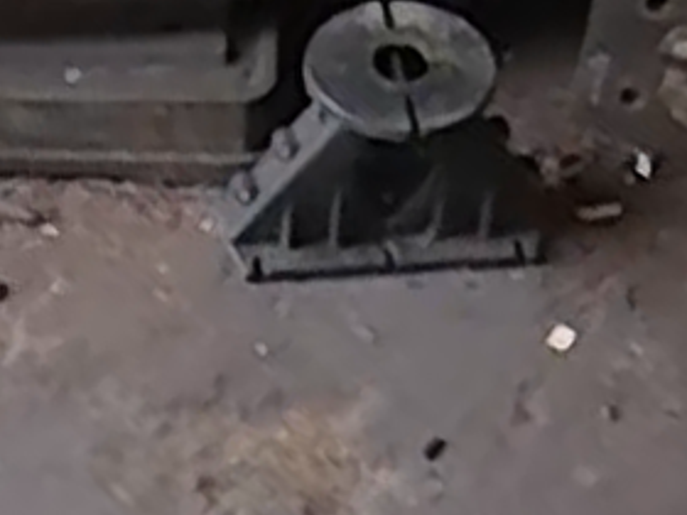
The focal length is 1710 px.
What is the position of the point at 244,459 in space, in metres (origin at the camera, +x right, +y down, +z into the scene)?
(-0.063, 0.128, 1.088)

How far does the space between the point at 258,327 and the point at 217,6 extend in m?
0.232

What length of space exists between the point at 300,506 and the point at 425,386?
0.119 meters

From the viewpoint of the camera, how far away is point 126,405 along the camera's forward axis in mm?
1098

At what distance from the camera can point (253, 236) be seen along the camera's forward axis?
1.153 meters

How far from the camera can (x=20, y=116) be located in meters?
1.205

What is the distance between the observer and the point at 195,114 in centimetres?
123.0

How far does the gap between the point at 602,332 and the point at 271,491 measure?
0.247 metres

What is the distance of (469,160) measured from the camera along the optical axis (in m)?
1.173

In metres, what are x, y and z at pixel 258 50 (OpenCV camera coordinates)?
(-0.060, -0.148, 1.224)

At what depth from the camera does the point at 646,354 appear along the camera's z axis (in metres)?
1.145

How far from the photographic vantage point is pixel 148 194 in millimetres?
1221

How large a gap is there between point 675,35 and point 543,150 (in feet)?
0.437

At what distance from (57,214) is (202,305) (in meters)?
0.133

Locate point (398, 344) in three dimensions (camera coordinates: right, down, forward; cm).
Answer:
(3.5, 5.7, 114.4)

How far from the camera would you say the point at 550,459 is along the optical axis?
3.581 ft

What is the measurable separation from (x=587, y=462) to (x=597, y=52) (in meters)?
0.313

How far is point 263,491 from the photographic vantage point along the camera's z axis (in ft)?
3.518
